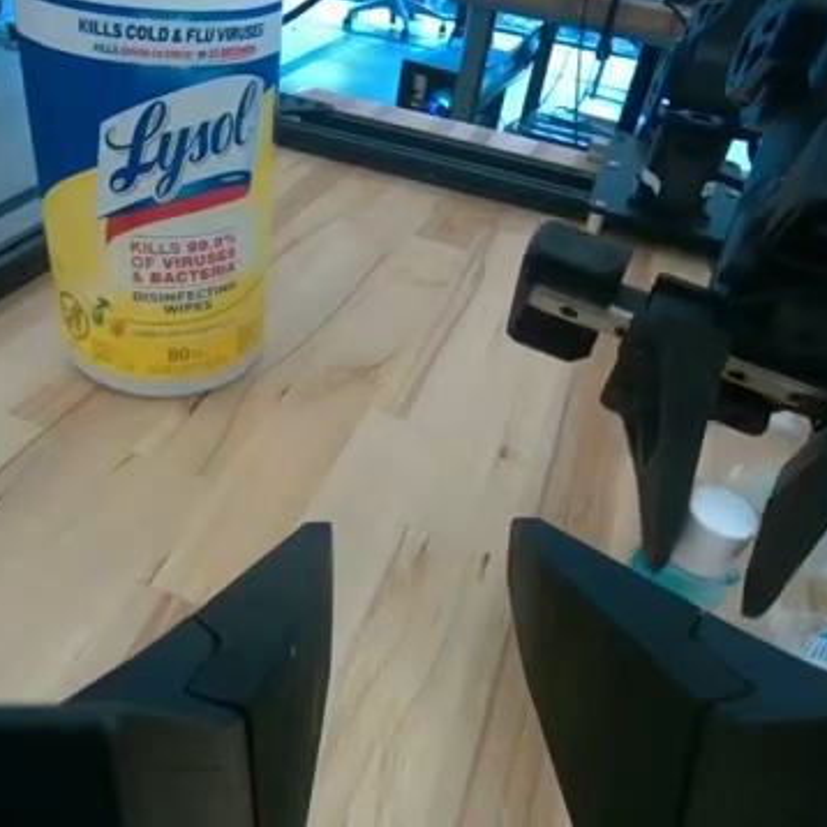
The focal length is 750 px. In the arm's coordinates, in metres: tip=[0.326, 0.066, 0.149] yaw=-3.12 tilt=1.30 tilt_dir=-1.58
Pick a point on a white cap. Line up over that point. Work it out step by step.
White cap: at (721, 525)
Going straight down, the gripper lands: below the picture
Error right in the picture ≈ 0.108 m
Error up in the picture ≈ 0.088 m
Picture right, in the arm's axes = (cos(yaw), sin(yaw)) = (cos(-3.12), sin(-3.12)) = (-1.000, -0.022)
Picture up, in the arm's axes = (-sin(yaw), cos(yaw)) = (0.022, -1.000)
Move = error right × picture right + error up × picture up = 0.108 × (-1.000, -0.022) + 0.088 × (0.022, -1.000) = (-0.106, -0.090) m
Target = tip + move = (0.326, 0.066) + (-0.106, -0.090) = (0.220, -0.024) m
Length of the move = √((-0.106)² + (-0.090)²) = 0.139 m
Lined up already (within 0.02 m)? 0.139 ≥ 0.02, so no
